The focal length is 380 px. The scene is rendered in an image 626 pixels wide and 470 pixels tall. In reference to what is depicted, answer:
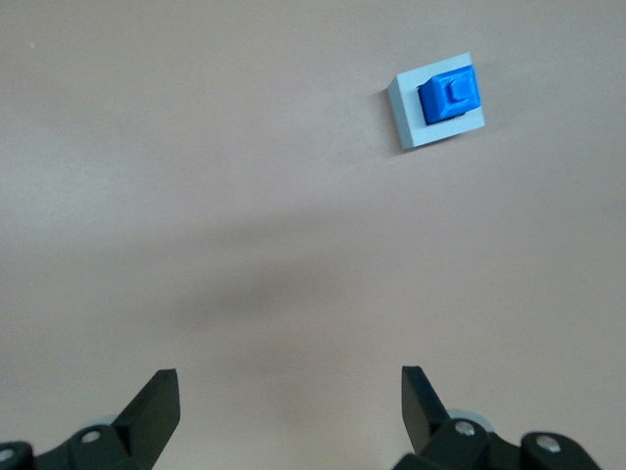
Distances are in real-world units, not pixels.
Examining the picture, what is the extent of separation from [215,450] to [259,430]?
3.47 inches

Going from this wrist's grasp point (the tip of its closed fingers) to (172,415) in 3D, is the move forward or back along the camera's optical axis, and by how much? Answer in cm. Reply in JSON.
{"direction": "back", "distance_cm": 1.8}

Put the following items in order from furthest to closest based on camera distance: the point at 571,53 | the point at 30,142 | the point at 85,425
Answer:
1. the point at 85,425
2. the point at 30,142
3. the point at 571,53

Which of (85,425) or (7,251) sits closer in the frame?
(7,251)

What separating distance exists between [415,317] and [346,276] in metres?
0.126

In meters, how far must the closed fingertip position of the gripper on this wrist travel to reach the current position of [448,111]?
0.374

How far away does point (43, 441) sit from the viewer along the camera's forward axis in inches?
25.62

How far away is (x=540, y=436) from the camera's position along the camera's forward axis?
90 millimetres

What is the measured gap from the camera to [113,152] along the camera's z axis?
0.565m

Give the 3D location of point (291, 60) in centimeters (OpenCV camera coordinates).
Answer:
(-3.6, -25.0, 53.6)

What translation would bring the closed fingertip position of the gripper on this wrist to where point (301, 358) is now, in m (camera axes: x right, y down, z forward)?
(-0.016, 0.146, 0.454)

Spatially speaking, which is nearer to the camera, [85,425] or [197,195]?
[197,195]

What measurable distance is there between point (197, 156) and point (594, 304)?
0.647 metres

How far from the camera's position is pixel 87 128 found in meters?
0.560

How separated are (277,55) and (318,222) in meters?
0.248

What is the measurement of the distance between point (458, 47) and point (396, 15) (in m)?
0.097

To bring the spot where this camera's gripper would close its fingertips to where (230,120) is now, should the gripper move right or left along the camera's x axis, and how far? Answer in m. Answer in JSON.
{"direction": "left", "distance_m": 0.118}

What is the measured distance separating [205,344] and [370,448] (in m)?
0.327

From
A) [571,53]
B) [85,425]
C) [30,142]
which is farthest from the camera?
[85,425]

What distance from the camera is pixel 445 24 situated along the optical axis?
1.708 ft

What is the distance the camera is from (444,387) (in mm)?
608

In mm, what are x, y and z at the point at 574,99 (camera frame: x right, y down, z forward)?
(365, -193, 529)

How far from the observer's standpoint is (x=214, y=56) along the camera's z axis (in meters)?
0.539

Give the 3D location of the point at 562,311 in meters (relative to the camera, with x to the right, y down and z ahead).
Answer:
(0.381, 0.118, 0.580)

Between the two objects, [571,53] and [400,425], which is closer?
[571,53]

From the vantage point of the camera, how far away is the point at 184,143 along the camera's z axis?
560mm

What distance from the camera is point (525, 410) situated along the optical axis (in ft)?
1.996
